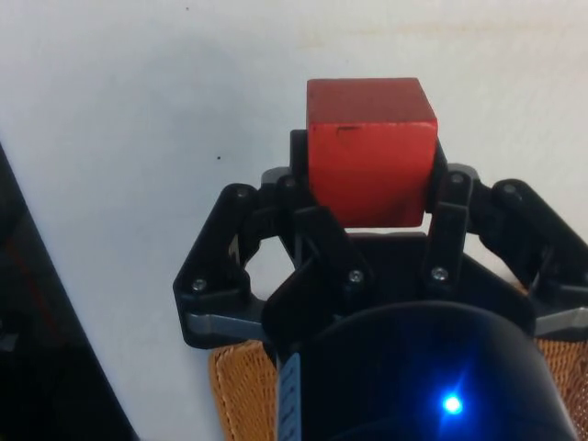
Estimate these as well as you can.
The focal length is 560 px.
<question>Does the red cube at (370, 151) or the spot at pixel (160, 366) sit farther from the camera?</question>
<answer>The spot at pixel (160, 366).</answer>
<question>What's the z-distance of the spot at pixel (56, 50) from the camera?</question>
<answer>39.6 cm.</answer>
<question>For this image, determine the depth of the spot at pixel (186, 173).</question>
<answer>45.3 cm.</answer>
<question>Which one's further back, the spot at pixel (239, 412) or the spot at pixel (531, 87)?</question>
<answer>The spot at pixel (239, 412).</answer>
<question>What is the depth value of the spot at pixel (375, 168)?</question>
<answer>18.5 cm.</answer>
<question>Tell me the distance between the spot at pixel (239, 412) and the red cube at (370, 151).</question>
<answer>43.3 cm.</answer>
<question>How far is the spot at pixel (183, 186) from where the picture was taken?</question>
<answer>45.9 cm.</answer>
